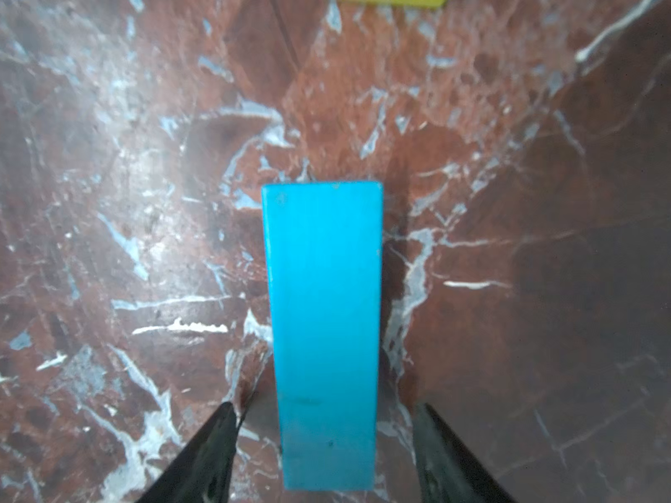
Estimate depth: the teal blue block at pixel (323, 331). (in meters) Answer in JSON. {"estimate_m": 0.076}
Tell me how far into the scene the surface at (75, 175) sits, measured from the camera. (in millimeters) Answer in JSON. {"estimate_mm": 77}
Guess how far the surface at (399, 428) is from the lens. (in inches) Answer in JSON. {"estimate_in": 4.0}
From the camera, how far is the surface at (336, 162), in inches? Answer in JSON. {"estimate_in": 3.1}
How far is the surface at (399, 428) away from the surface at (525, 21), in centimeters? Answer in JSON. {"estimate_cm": 11.8}
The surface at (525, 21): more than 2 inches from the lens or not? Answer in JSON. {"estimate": true}
